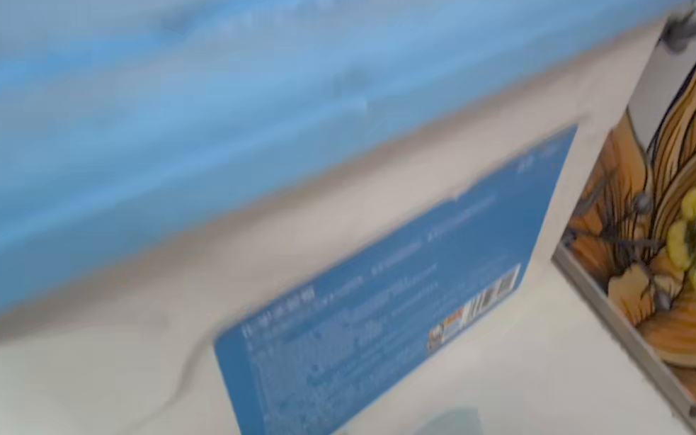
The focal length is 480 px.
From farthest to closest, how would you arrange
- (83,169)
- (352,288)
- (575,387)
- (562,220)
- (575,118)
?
(562,220) > (575,387) > (575,118) > (352,288) > (83,169)

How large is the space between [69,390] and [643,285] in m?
0.345

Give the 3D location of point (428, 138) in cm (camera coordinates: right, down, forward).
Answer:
(2.4, -2.0, 14.3)

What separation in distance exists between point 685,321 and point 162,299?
319mm

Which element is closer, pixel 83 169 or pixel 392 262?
pixel 83 169

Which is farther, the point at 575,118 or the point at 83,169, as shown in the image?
the point at 575,118

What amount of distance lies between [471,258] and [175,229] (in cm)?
15.4

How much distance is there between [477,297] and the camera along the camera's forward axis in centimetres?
24.2

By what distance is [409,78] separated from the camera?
0.110 metres

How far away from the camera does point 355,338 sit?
178 mm

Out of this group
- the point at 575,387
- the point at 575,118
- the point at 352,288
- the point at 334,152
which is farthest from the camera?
the point at 575,387

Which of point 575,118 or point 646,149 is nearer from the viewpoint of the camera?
point 575,118

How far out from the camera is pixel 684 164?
28.8cm

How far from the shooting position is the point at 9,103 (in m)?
0.082

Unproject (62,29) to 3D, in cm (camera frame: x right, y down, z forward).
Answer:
(-6.0, -3.6, 11.4)

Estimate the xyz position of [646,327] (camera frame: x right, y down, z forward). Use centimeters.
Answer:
(21.2, 7.3, 31.8)

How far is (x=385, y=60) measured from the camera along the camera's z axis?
106 mm

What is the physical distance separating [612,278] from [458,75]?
0.299m

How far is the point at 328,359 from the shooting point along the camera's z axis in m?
0.172

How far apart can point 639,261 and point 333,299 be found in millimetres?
271

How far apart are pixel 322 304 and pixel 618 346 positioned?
20.6cm

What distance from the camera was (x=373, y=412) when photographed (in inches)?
9.33

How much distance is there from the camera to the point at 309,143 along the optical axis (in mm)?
98
